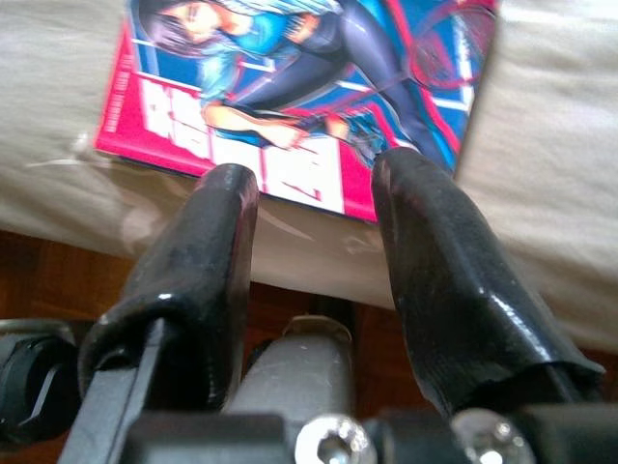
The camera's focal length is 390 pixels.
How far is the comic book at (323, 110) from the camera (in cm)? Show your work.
Real size ≈ 21.7 cm
Edges: (103, 110), (469, 110)
Size in the image = 469 - 103 = 366 px
Depth = focal length * real size / size in the image = 390 * 21.7 / 366 = 23.1 cm
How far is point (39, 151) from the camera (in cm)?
24.6
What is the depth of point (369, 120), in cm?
21.9
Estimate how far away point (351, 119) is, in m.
0.22
